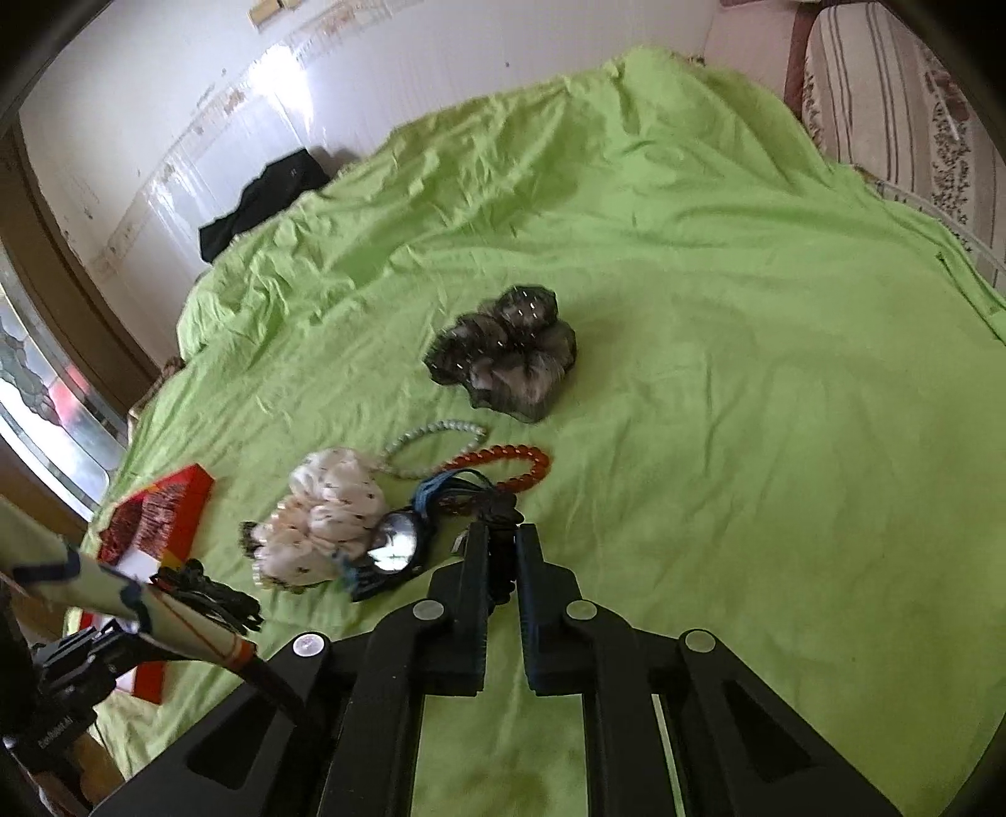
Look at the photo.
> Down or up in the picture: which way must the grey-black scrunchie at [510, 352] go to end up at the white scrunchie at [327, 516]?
down
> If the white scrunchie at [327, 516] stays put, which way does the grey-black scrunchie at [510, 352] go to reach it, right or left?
left
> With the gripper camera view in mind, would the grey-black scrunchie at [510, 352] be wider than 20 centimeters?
No.
